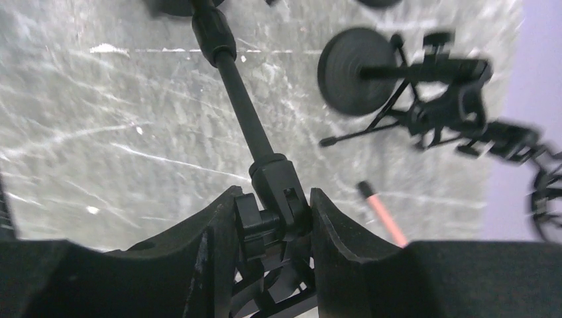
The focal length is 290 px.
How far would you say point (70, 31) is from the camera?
27.7 centimetres

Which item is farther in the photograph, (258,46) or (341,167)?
(341,167)

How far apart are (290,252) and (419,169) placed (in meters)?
0.40

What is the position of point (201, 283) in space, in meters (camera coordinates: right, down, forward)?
(-0.022, 0.034, 0.076)

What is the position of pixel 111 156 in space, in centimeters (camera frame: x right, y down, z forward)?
(-19.4, -0.2, 31.7)

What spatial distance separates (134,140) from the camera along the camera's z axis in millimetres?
321

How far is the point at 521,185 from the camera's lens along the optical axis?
48.6 cm

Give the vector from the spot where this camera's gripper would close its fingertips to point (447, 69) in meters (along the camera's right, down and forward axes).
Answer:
(0.138, -0.090, 0.084)

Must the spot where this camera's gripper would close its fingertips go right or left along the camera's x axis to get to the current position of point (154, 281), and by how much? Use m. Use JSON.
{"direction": "left", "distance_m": 0.018}

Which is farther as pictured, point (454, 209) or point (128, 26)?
point (454, 209)

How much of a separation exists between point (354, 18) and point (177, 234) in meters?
0.37

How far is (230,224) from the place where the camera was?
0.364 ft

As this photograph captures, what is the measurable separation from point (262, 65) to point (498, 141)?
9.92 inches

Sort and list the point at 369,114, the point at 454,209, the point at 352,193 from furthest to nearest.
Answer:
the point at 454,209 → the point at 352,193 → the point at 369,114

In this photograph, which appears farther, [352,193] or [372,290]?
[352,193]

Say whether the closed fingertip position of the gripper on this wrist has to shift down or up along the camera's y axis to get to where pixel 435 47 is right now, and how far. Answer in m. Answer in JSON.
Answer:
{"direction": "up", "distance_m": 0.115}

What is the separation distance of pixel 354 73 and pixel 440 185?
0.27 m

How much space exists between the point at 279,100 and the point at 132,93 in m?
0.17

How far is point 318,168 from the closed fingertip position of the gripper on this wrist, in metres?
0.26

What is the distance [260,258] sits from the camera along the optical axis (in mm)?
131

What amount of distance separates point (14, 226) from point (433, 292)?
0.41 metres

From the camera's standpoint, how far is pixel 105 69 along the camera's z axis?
294 millimetres

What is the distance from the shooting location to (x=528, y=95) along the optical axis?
0.46 meters

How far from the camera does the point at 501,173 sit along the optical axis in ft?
1.69

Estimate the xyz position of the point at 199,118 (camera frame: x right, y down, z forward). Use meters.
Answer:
(-0.102, -0.045, 0.337)

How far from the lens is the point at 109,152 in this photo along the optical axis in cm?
31.5

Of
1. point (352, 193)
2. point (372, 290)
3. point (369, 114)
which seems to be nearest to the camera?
point (372, 290)
